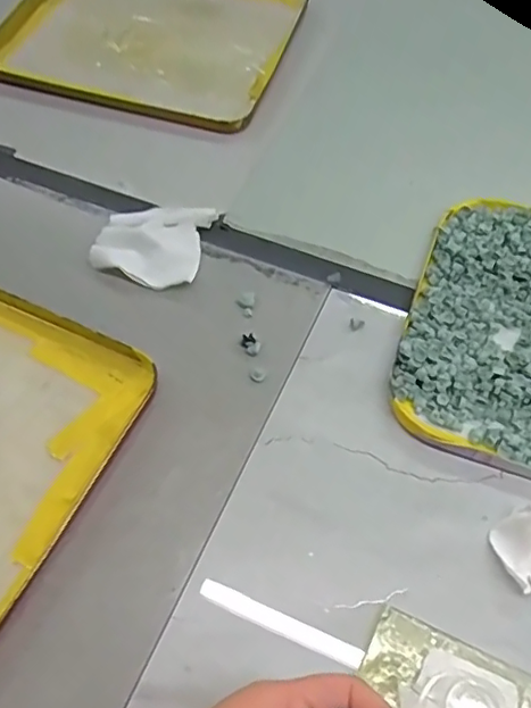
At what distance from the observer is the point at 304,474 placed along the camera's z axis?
0.371 metres

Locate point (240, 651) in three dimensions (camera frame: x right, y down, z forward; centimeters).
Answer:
(-1.3, 15.7, 32.7)

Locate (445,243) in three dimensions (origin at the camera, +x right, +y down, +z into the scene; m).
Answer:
(0.125, -0.076, 0.436)

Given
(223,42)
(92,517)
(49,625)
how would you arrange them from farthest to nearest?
(223,42), (92,517), (49,625)

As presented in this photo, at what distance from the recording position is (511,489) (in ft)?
1.164

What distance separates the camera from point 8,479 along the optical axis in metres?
0.371

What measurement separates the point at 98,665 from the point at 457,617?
0.616ft

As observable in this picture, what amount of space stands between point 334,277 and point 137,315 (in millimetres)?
139

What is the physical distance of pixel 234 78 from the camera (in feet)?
1.765

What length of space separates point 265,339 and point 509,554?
0.197 metres

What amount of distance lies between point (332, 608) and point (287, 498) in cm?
6.6

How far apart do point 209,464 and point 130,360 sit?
90 mm

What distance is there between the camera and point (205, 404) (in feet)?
1.281

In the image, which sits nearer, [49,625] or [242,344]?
[49,625]

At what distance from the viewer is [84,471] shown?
0.367 meters

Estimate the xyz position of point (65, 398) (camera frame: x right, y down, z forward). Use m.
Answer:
(-0.124, 0.028, 0.396)

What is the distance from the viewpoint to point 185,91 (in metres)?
0.543

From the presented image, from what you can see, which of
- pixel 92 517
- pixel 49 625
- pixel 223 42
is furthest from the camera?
pixel 223 42

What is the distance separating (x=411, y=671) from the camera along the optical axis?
30.7 cm

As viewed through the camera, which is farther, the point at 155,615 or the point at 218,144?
the point at 218,144

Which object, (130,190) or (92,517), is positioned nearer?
(92,517)

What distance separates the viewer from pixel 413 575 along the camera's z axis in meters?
0.336

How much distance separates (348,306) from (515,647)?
0.231m
